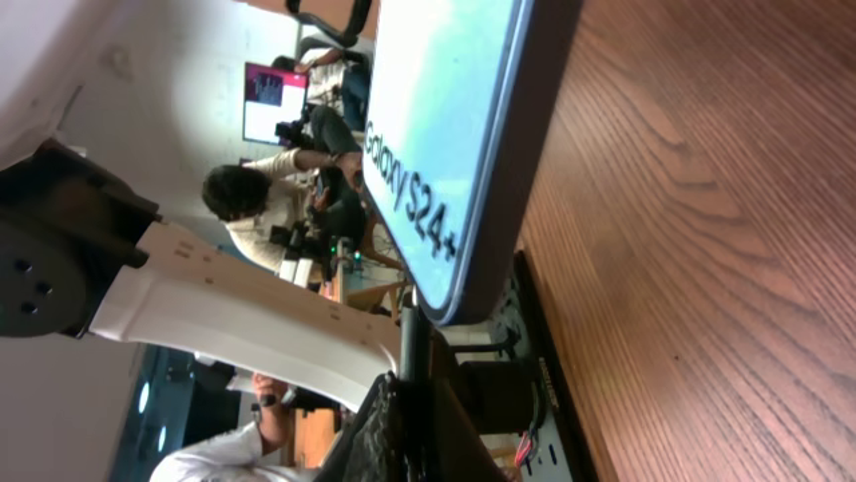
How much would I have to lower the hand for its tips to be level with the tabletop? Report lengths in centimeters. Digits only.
23.2
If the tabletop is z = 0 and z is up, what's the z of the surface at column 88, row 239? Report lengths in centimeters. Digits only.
35.3
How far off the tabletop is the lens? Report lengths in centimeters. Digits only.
26.7
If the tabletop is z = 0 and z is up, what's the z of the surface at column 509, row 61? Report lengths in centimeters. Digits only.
24.4
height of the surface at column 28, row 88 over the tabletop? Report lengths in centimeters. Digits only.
37.3
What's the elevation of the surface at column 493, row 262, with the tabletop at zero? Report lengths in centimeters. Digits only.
23.9
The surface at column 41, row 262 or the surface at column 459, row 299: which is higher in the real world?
surface at column 41, row 262
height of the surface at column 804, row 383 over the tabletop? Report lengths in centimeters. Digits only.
0.0
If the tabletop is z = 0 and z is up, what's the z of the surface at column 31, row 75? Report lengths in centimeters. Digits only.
37.1
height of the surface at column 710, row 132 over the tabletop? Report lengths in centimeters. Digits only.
0.0
